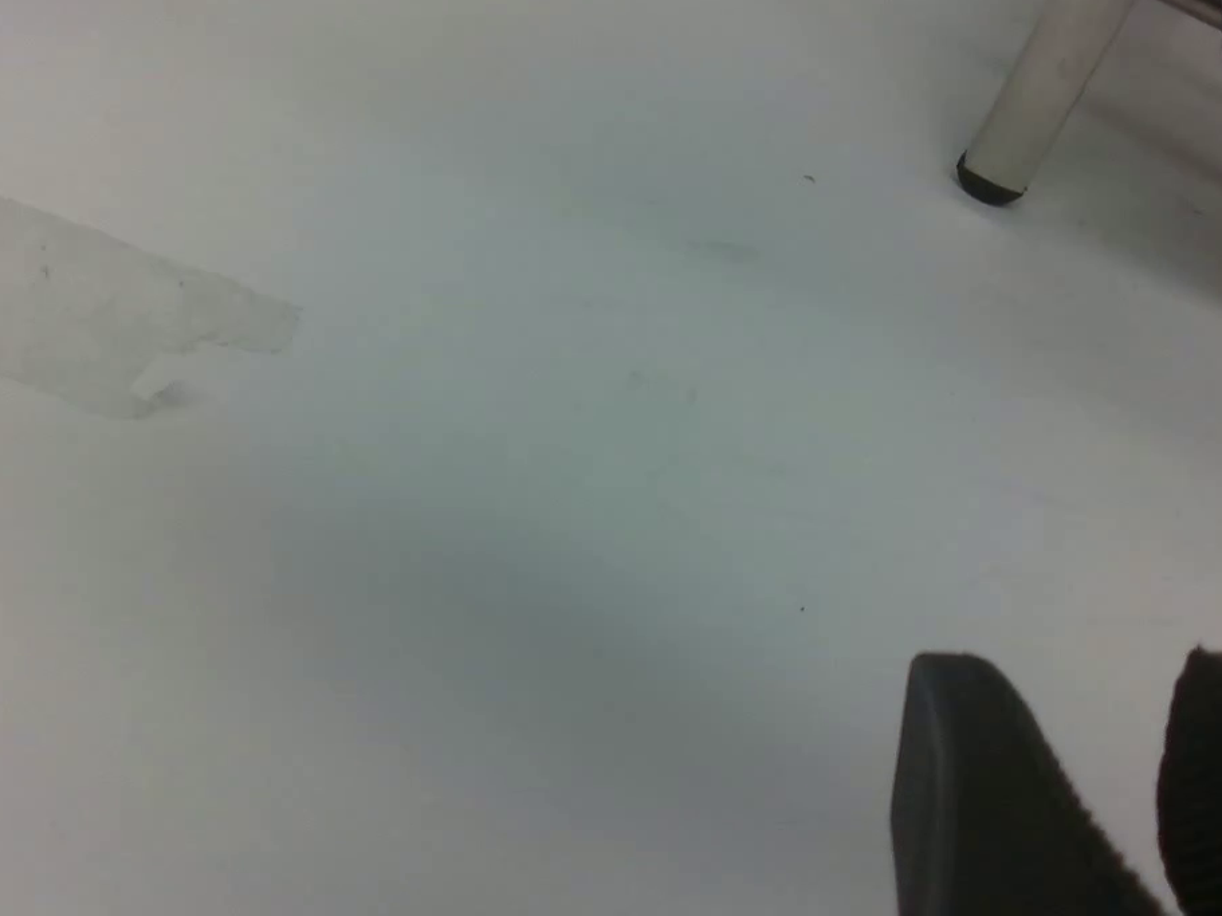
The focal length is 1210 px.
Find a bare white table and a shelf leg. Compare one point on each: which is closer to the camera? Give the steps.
Bare white table: at (427, 555), depth ≈ 24.6 cm
Shelf leg: at (1044, 78), depth ≈ 36.3 cm
Compare the depths: 24.6 < 36.3
Closer: bare white table
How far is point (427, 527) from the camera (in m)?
0.250
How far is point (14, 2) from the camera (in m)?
0.325
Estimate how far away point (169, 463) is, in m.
0.243
